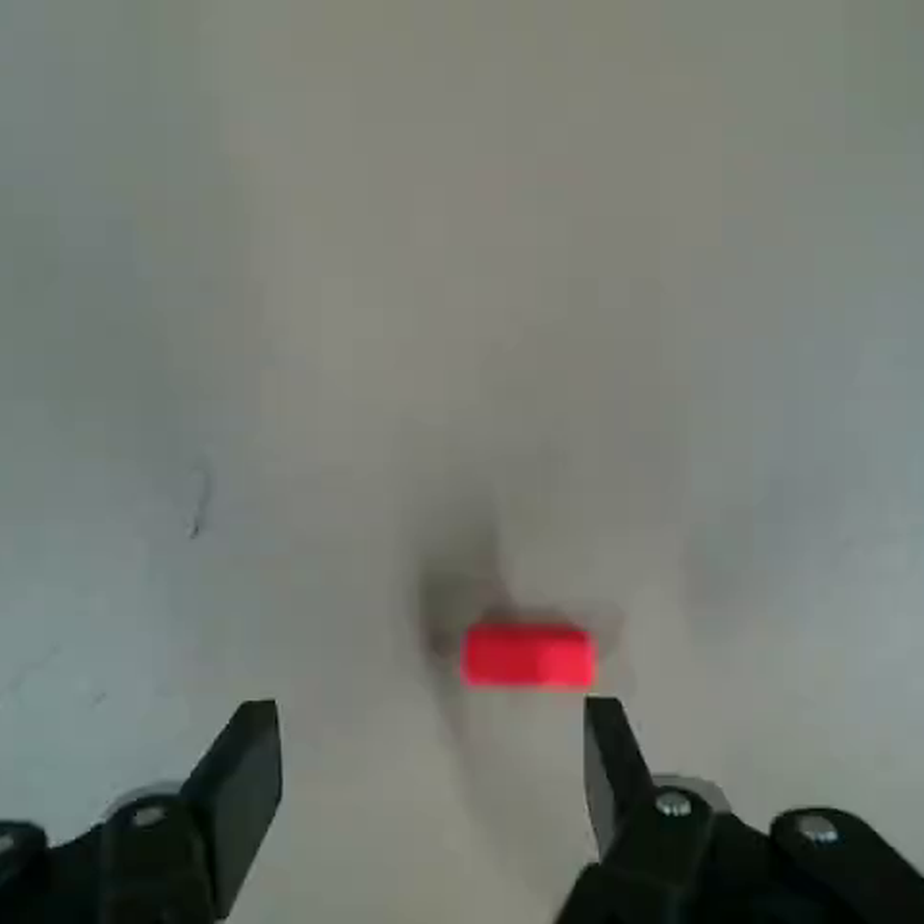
The range from the camera to the red block at column 503, row 653 is 17.9 centimetres.
The real-world length of the red block at column 503, row 653 comes to approximately 3.2 centimetres.
The real-world width of the red block at column 503, row 653 is close to 1.4 centimetres.
